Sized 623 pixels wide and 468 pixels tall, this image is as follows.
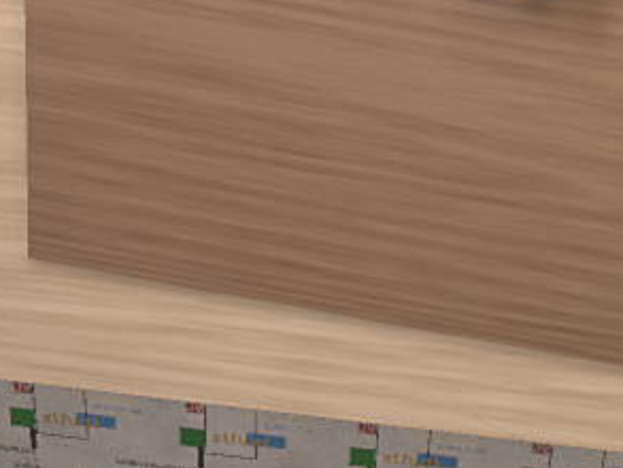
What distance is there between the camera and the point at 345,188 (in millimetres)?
455

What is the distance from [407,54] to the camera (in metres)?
0.429

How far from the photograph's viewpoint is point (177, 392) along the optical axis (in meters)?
0.511

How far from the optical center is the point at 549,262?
454 millimetres

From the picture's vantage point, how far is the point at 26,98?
46.0cm

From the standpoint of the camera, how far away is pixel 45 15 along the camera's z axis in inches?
17.52

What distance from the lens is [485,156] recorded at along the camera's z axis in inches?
17.33
